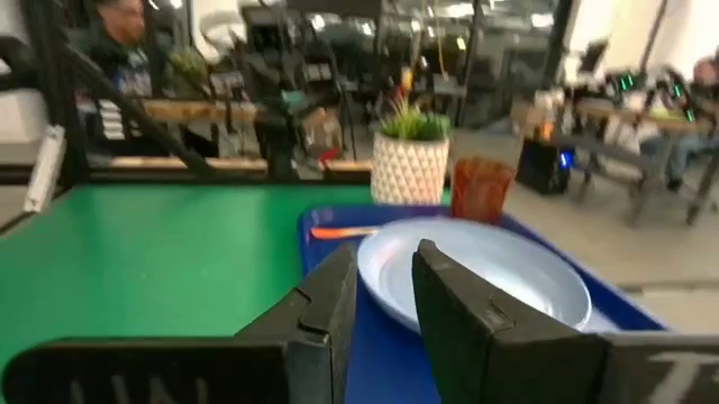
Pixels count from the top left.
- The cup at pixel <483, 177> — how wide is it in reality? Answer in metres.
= 0.076
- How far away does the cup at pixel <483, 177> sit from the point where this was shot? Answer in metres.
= 0.502
